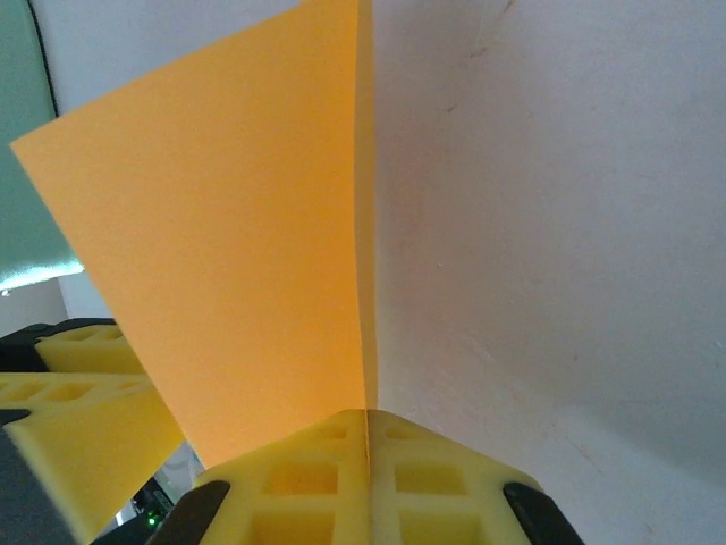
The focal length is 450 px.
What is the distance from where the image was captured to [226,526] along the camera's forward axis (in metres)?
0.05

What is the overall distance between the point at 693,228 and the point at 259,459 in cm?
7.9

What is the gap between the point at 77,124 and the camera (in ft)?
0.28

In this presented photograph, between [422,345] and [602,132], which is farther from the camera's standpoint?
[422,345]

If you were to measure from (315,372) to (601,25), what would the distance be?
88mm

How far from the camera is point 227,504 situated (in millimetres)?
58

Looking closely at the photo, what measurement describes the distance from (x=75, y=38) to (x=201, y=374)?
0.25m

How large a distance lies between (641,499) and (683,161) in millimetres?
66

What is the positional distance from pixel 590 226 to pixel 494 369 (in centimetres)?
4.1

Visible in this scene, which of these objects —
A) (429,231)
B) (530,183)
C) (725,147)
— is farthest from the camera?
(429,231)

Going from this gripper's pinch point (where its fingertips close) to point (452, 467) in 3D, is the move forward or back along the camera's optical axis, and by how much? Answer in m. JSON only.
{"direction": "back", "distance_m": 0.024}

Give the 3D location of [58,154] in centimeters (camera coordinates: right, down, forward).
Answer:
(-6.0, -2.3, 8.8)

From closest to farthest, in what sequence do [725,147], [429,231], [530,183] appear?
[725,147]
[530,183]
[429,231]

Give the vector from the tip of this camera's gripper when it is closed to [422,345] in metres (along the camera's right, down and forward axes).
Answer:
(0.015, -0.014, 0.028)

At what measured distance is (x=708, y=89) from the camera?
0.214 ft

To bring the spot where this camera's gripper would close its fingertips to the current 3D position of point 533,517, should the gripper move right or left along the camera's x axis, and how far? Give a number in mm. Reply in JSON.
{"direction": "right", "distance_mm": 20}

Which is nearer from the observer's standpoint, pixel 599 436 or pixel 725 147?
pixel 725 147

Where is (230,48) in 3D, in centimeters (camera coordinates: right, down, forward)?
(-2.4, -4.1, 8.2)

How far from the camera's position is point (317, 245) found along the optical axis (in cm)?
9.6

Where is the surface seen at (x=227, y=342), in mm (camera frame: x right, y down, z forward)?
(-31, 16, 103)

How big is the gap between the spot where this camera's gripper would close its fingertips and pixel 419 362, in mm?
35

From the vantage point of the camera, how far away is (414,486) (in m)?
0.07

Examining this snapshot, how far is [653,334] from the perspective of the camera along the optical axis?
0.08m

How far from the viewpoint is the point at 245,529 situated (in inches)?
2.20

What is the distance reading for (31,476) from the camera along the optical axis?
101 millimetres

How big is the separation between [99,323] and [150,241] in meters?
0.09

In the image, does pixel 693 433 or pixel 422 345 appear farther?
pixel 422 345
